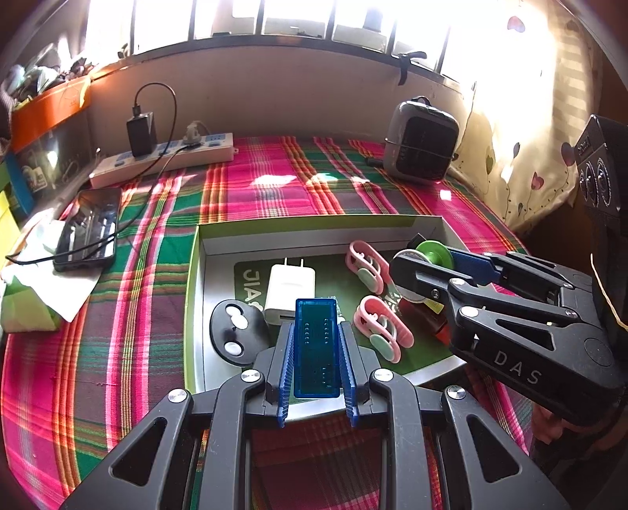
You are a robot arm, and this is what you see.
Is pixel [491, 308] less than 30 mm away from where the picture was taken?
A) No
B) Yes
A
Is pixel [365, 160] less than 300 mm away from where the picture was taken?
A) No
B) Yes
A
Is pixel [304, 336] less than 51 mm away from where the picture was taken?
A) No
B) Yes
A
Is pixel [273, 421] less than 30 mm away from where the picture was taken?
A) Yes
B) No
B
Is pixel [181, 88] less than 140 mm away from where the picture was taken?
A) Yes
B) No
B
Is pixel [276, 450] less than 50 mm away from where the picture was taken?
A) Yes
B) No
B
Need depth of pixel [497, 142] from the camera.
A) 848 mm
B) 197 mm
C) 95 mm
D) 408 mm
D
